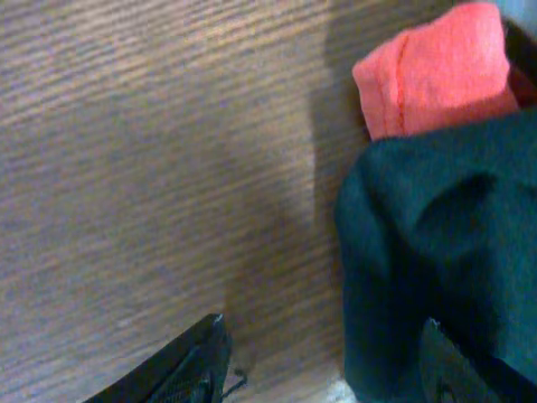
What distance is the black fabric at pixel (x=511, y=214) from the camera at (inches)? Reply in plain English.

The black fabric at pixel (x=511, y=214) has a depth from the camera of 3.2 in.

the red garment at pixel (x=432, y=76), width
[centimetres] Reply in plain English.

For the red garment at pixel (x=432, y=76), the width is 3.7 cm.

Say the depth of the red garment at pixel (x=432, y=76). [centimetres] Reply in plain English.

In camera coordinates, the red garment at pixel (x=432, y=76) has a depth of 8.9 cm.

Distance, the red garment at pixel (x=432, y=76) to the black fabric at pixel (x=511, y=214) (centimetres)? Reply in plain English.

The segment joining the red garment at pixel (x=432, y=76) and the black fabric at pixel (x=511, y=214) has a length of 3.8 cm.

